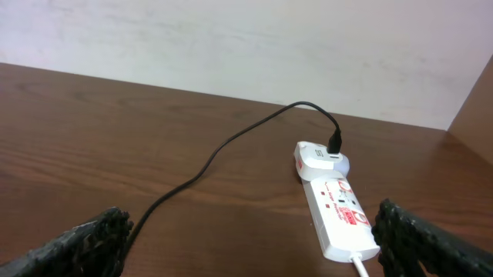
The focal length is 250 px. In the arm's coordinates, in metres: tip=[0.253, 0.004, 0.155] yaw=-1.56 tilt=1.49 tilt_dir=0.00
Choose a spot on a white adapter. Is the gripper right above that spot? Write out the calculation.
White adapter: pixel (343, 227)
Going straight down, the gripper lands: below the picture
Error right in the picture: about 0.132 m
Error up in the picture: about 0.134 m
Picture right, in the arm's axes = (cos(yaw), sin(yaw)) = (cos(-1.56), sin(-1.56)) = (0.011, -1.000)
Picture up, in the arm's axes = (-sin(yaw), cos(yaw)) = (1.000, 0.011)
Move = error right * picture right + error up * picture up = 0.132 * (0.011, -1.000) + 0.134 * (1.000, 0.011) = (0.135, -0.131) m
Goal = tip + move = (0.253, 0.004) + (0.135, -0.131) = (0.388, -0.127) m
Distance to move = sqrt(0.135^2 + (-0.131)^2) = 0.188 m
Lined up (within 0.02 m)? 0.188 >= 0.02, so no
